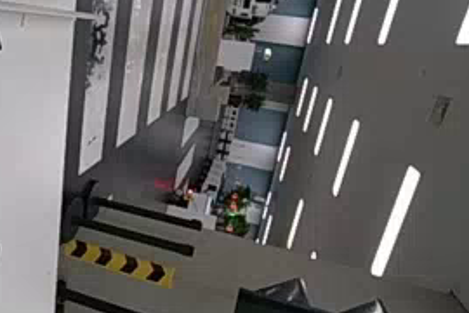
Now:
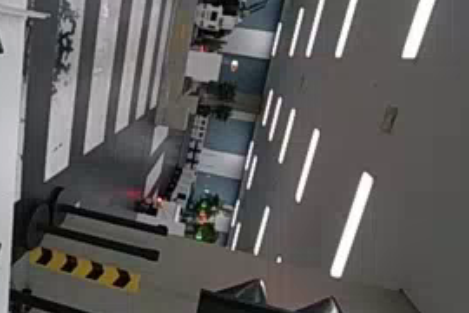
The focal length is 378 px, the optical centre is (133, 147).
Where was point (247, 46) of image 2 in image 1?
[281, 33]
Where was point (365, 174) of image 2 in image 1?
[411, 169]
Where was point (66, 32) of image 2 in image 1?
[100, 25]
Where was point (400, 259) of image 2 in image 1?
[451, 260]
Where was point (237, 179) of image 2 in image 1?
[268, 171]
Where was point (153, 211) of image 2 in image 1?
[184, 203]
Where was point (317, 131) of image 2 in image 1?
[356, 122]
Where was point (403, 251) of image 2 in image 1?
[455, 251]
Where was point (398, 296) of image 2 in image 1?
[448, 299]
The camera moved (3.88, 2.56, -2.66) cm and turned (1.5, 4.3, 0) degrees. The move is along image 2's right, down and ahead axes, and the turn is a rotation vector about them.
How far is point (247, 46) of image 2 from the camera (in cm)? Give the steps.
Same point in image 1: (281, 33)
Lens distortion: small
Corrected for the turn = (281, 33) rotated by (-1.5, -4.3, 0) degrees = (248, 46)
Shift in x = 248 - 247 = 1 px, too small to triangulate
Depth ≈ 1385.0 cm
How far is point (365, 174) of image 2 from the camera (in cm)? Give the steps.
Same point in image 1: (411, 169)
Lens distortion: small
Corrected for the turn = (411, 169) rotated by (-1.5, -4.3, 0) degrees = (370, 178)
Shift in x = 370 - 365 = 5 px, too small to triangulate
Depth ≈ 382.1 cm
